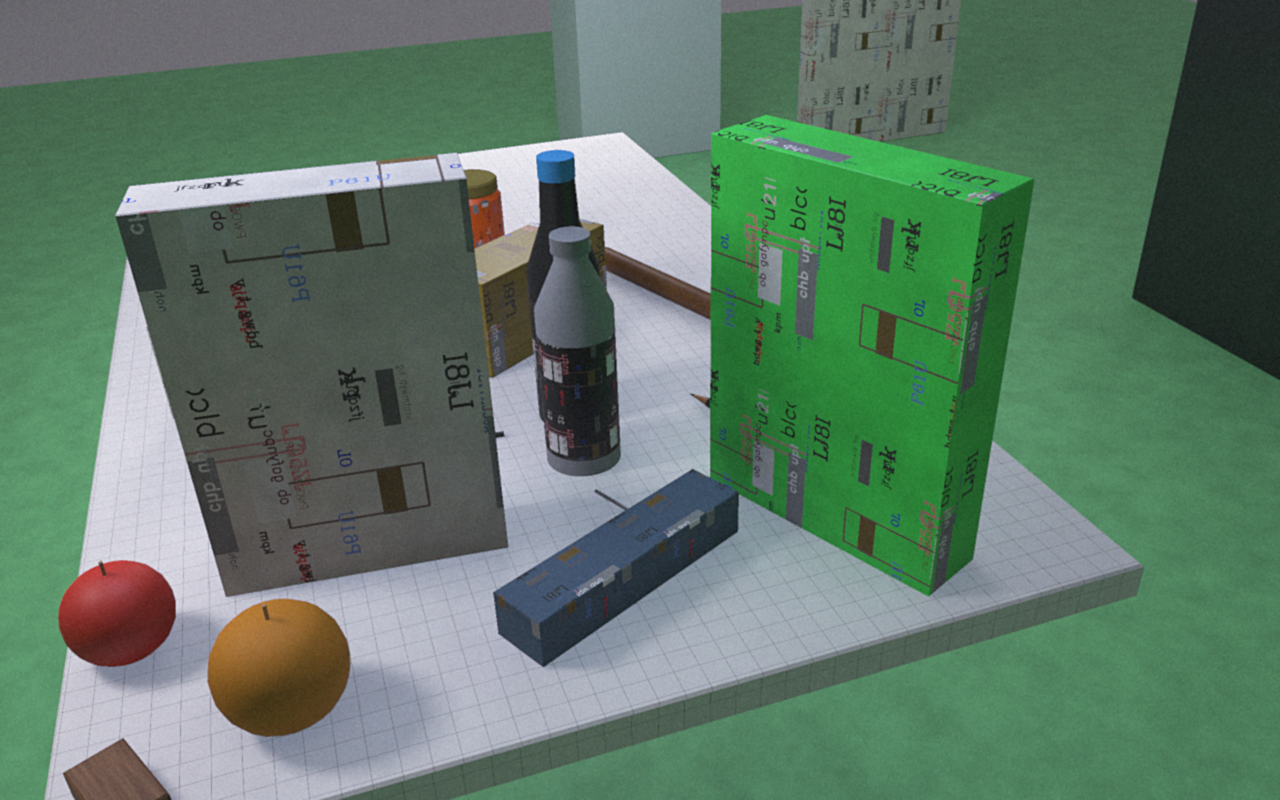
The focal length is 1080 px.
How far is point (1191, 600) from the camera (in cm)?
162.3
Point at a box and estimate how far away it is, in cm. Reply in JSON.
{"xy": [323, 364], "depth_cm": 68.2}
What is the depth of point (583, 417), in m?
0.836
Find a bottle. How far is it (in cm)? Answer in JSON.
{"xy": [577, 360], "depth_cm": 81.1}
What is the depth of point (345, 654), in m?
0.636
